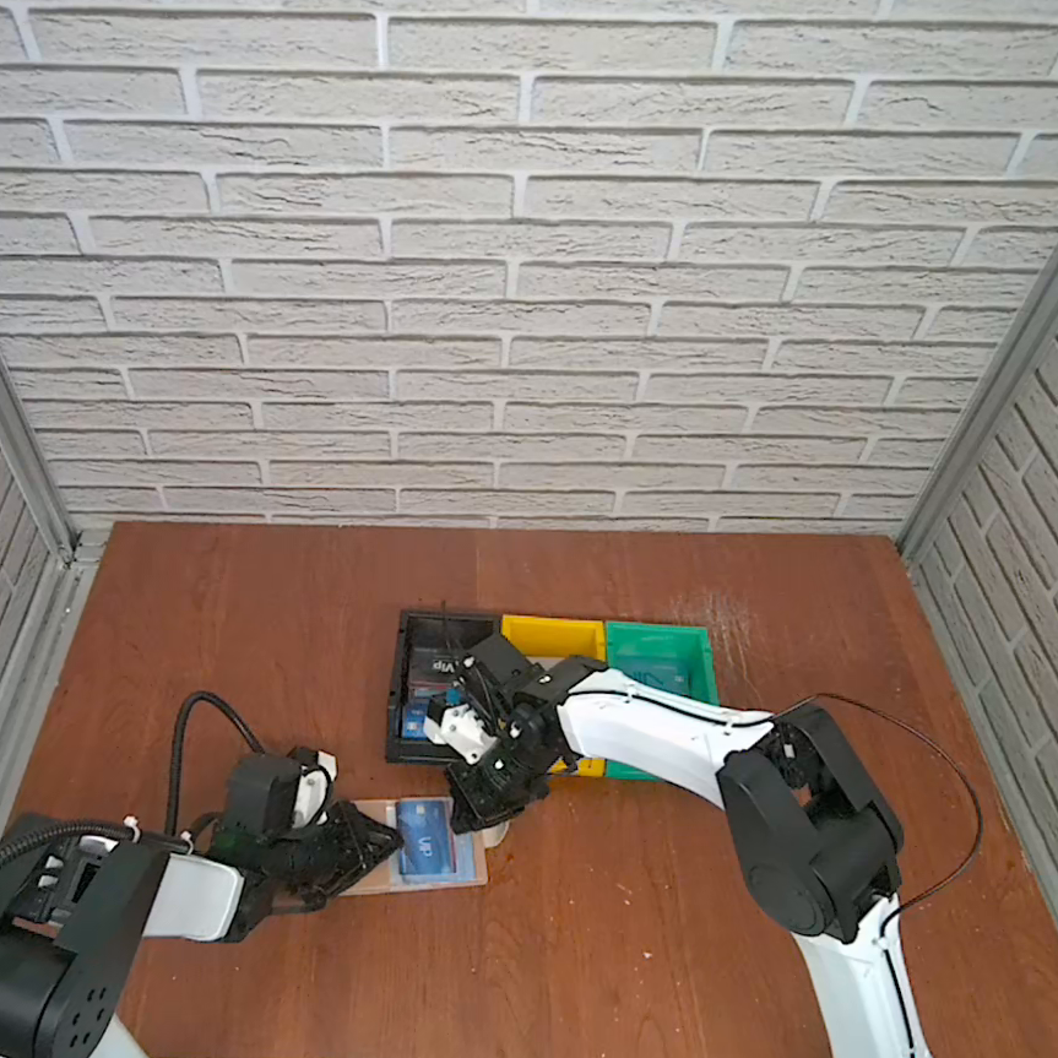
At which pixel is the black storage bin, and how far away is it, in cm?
(429, 647), 109.6 cm
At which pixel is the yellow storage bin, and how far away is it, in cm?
(574, 638), 104.3 cm
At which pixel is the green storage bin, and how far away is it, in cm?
(672, 655), 118.6 cm
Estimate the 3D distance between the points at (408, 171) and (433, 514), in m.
0.47
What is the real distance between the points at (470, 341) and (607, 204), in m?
0.21
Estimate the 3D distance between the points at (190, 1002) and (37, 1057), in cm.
41.5
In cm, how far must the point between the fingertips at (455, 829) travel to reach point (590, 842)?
14.7
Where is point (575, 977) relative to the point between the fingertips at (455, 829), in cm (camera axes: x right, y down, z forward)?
11.7, 12.5, -9.0
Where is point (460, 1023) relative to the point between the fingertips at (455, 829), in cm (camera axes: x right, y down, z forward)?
0.4, 15.7, -11.7
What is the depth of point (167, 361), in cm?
106.6
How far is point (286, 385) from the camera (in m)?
1.10
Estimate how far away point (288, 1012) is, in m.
0.84
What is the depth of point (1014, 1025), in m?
0.85
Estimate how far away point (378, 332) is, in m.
1.04
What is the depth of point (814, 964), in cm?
62.4
